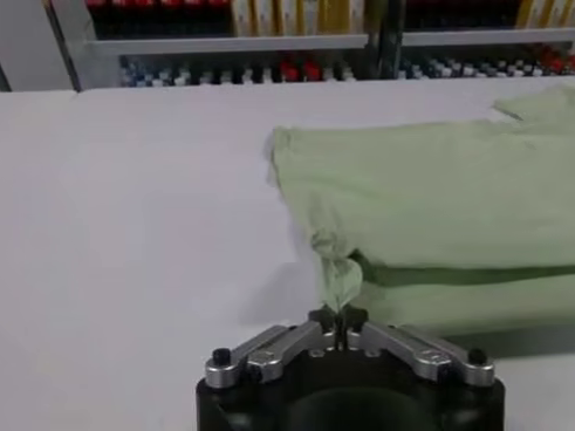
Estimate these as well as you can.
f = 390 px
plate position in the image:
Plate not visible.
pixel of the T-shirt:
488,200
